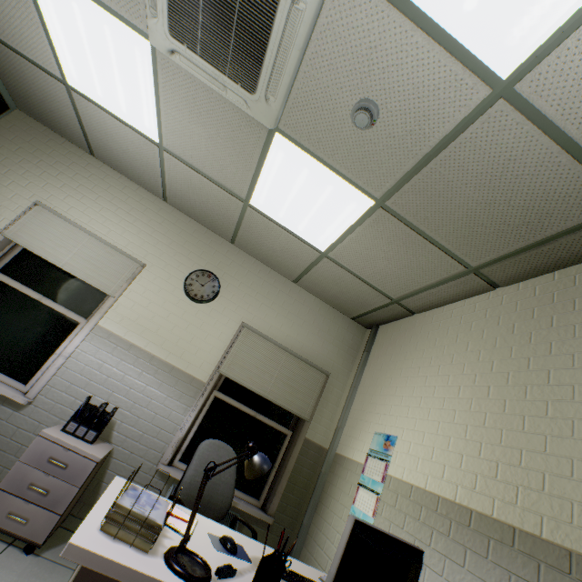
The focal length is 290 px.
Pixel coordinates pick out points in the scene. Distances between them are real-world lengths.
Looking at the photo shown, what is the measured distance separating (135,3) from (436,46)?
6.21 feet

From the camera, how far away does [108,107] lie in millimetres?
2799

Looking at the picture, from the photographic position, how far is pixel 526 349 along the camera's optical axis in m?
2.00

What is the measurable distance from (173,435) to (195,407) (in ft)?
1.08

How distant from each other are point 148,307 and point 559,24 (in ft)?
12.3

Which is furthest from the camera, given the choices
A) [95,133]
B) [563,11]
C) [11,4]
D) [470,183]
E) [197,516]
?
[95,133]

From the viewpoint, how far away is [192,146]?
274cm

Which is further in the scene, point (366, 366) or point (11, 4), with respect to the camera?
point (366, 366)

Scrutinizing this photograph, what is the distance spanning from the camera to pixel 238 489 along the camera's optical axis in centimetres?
325

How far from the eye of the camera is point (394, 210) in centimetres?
232

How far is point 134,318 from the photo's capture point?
10.8 feet

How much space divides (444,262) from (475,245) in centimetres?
32

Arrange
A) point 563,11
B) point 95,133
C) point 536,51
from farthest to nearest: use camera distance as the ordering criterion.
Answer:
point 95,133
point 536,51
point 563,11

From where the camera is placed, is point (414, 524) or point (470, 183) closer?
point (470, 183)

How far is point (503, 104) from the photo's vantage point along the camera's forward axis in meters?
1.49

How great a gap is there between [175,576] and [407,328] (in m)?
3.00

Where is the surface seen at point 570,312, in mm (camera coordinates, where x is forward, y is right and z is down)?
(1885, 1811, 138)

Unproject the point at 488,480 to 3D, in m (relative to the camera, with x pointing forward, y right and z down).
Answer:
(1.76, 1.20, 1.15)

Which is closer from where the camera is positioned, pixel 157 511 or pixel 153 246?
pixel 157 511

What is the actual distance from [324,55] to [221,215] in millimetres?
2148

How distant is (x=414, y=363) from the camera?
2959mm

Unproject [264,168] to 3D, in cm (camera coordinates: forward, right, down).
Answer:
(257, -24, -108)

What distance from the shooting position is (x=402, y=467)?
2.38m
